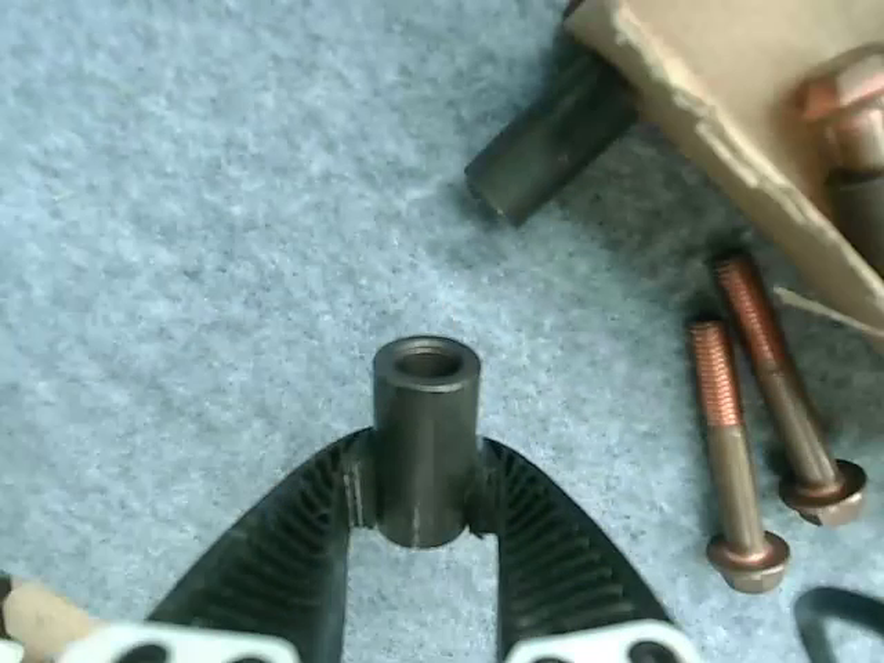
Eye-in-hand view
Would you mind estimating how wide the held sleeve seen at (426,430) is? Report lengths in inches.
Roughly 1.0 inches
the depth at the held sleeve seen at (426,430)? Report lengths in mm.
Roughly 105 millimetres
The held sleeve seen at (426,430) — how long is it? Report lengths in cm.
Roughly 3.9 centimetres
